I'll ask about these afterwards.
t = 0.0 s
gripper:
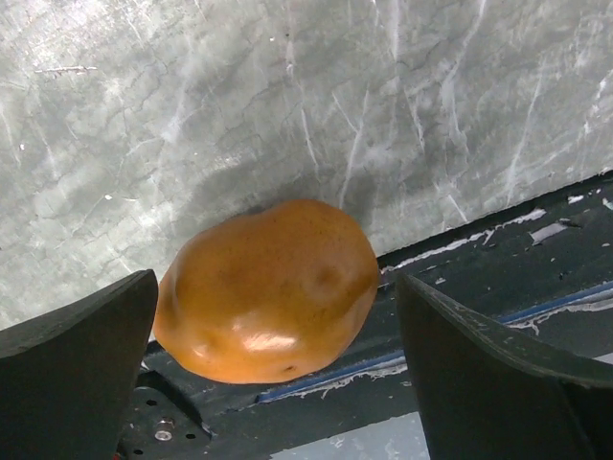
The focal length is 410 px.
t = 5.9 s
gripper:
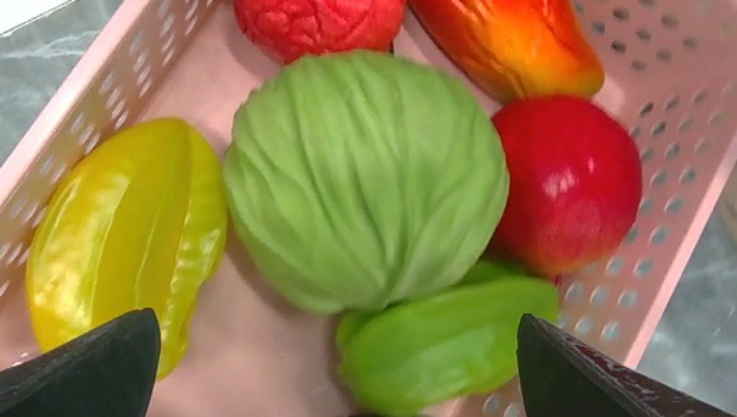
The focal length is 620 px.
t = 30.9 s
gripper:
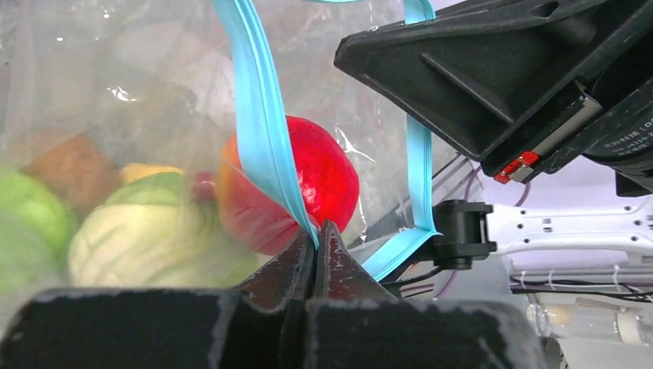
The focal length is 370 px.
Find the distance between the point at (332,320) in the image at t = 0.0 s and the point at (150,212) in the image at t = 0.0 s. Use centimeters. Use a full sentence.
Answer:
Between the point at (332,320) in the image at t = 0.0 s and the point at (150,212) in the image at t = 0.0 s, the distance is 9.0 centimeters.
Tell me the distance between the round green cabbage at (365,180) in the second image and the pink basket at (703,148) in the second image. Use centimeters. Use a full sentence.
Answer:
A straight line from the round green cabbage at (365,180) in the second image to the pink basket at (703,148) in the second image would be 16.5 centimeters long.
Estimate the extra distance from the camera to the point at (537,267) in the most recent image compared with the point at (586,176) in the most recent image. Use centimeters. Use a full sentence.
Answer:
The distance from the camera to the point at (537,267) in the most recent image exceeds that to the point at (586,176) in the most recent image by 11.9 centimeters.
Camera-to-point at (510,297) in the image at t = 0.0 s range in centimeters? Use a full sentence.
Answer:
From the lens, the point at (510,297) in the image at t = 0.0 s is about 21.2 centimeters away.
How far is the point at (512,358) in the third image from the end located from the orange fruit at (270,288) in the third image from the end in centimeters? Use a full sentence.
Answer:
Measured in 3D, the distance from the point at (512,358) in the third image from the end to the orange fruit at (270,288) in the third image from the end is 8.1 centimeters.
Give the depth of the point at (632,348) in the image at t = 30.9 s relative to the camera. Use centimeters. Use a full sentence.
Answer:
Looking through the camera, the point at (632,348) in the image at t = 30.9 s is about 68.0 centimeters away.
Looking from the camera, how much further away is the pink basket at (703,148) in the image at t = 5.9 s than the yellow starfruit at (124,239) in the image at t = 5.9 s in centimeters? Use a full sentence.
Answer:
Behind the yellow starfruit at (124,239) in the image at t = 5.9 s, at a greater camera distance, sits the pink basket at (703,148) in the image at t = 5.9 s, by 6.4 centimeters.
